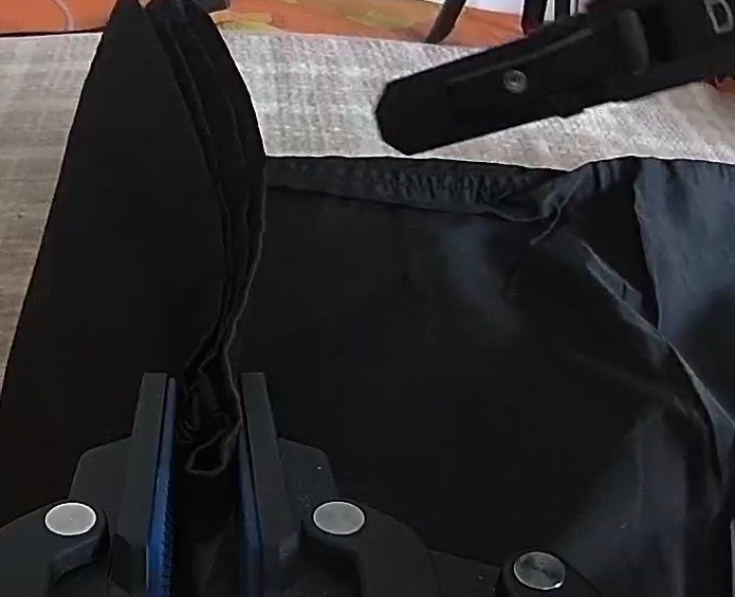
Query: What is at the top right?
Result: It is part of a black mechanical device, probably another robot arm or gripper.
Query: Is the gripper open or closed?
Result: The gripper is partly open, with dark fabric between its jaws.
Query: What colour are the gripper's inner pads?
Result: The inner pads are blue.
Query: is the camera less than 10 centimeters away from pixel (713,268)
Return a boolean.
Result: false
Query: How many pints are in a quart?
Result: Two pints.
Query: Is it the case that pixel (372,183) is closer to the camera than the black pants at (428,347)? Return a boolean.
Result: false
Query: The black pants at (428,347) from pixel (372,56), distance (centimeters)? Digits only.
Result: 21.9
